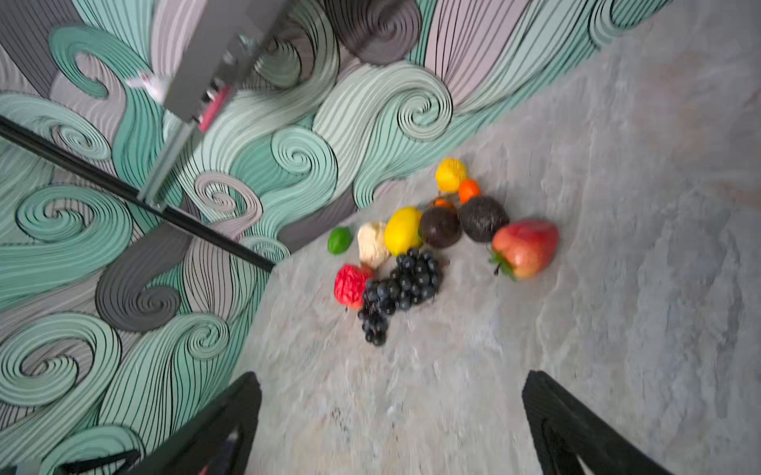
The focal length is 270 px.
Q1. Should someone behind the camera, looking the same way, grab the red apple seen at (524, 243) with their left or right hand if they want to reach across their body?
a) left
b) right
A1. a

Q2. If a curtain were drawn across the photo starting from the left edge, would the red apple be hidden before the centre is?
a) no
b) yes
A2. a

